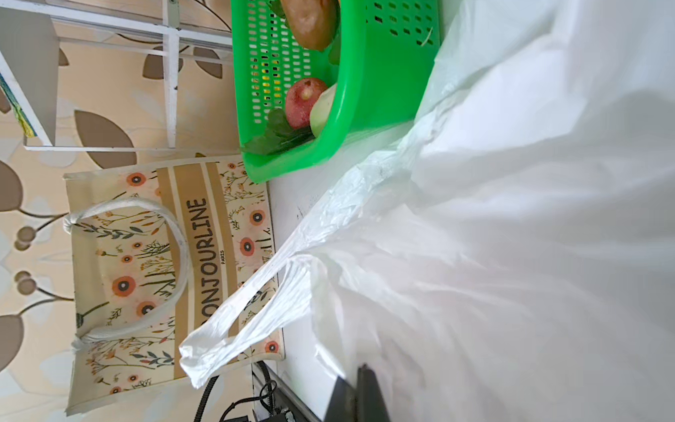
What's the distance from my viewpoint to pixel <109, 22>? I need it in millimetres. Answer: Its depth is about 365 mm.
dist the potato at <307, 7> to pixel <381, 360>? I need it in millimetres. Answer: It comes to 316 mm.
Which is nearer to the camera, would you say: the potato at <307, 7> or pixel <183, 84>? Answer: It's the potato at <307, 7>.
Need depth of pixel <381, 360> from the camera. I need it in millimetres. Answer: 102 mm from the camera.
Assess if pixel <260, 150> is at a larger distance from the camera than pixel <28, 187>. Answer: no
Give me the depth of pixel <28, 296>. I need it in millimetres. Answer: It's about 670 mm away.
